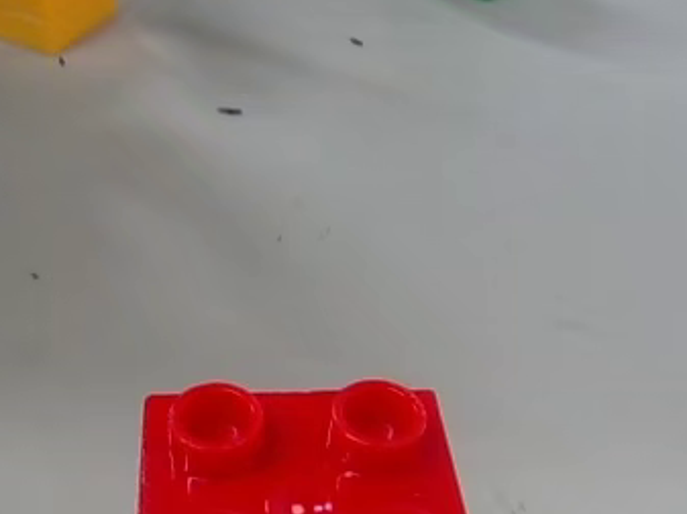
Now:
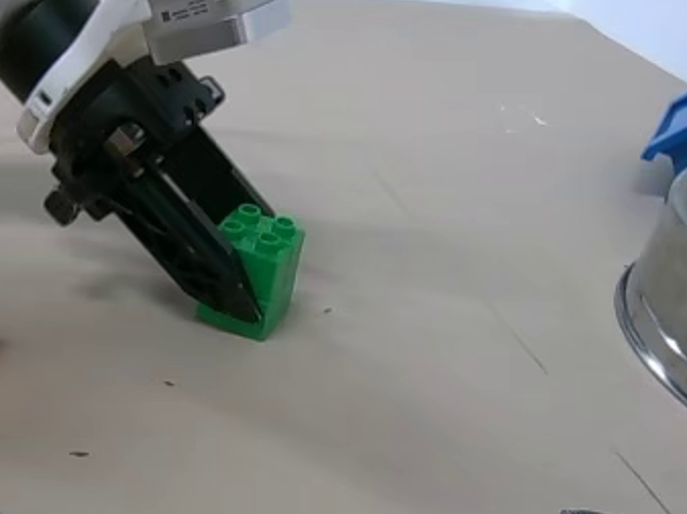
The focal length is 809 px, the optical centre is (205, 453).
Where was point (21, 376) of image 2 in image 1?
[168, 30]
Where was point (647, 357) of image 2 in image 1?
out of view
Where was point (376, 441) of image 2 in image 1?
[651, 114]
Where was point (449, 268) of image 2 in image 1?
out of view
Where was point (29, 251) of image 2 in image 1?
out of view
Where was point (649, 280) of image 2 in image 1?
out of view
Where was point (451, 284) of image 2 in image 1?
out of view
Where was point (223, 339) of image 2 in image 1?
out of view
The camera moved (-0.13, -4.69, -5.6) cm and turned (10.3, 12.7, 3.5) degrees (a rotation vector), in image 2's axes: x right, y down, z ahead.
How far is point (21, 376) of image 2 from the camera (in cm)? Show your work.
Match in image 1: (168, 30)
Lens distortion: small
With the camera's turn undone = (168, 30) rotated by (-10.3, -12.7, -3.5) degrees = (-28, 198)
Parallax in y = 198 - 376 = -178 px
Pixels from centre = 198 - 453 = -255 px
Depth = (focal length × move down - pixels from centre × move ahead) / parallax = (809 × (-4.69) - (-255) × (-5.6)) / (-178) = (-3794.21 - 1428) / (-178) = -5222.21 / (-178) = 29.3 cm
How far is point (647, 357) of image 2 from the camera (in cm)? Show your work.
Match in image 1: out of view, so can't triangulate
Depth by eye ≈ 35.2 cm
